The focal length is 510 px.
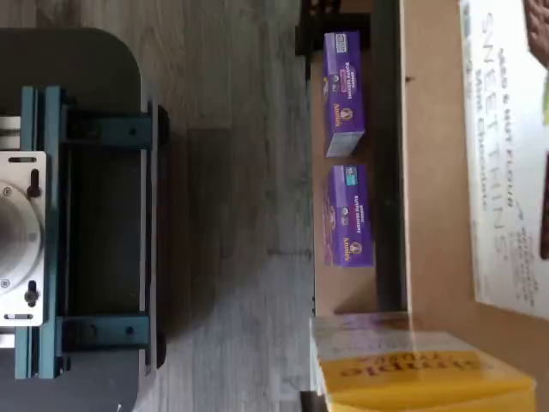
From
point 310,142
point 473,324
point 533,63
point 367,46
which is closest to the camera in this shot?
point 533,63

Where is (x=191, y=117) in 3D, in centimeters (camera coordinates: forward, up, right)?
(97.8, 18.5, -17.0)

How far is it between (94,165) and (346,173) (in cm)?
32.4

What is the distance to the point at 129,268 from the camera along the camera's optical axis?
2.082 ft

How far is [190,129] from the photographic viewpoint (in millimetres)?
976

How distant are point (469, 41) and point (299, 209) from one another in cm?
73.7

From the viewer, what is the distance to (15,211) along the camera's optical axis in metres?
0.544

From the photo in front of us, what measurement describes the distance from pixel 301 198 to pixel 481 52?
0.751 meters

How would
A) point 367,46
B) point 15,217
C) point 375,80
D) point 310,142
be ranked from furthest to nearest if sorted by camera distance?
point 310,142 → point 367,46 → point 15,217 → point 375,80

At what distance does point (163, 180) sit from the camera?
3.041 ft

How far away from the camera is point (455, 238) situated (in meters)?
0.241

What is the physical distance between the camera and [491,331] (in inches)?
9.38

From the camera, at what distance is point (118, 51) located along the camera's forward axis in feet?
2.116

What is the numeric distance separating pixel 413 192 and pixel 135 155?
473 millimetres

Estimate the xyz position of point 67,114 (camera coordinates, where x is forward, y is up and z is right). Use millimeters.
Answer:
(583, 113, -240)

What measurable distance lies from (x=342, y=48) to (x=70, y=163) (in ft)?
1.258

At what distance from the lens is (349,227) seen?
2.267ft

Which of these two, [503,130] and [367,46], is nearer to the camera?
[503,130]

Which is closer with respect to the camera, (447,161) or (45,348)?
(447,161)

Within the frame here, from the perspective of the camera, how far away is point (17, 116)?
2.082 feet

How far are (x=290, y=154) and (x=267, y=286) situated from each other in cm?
25.1

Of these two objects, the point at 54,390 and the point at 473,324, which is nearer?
the point at 473,324

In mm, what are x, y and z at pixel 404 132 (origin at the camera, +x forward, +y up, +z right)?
(247, 39, 59)
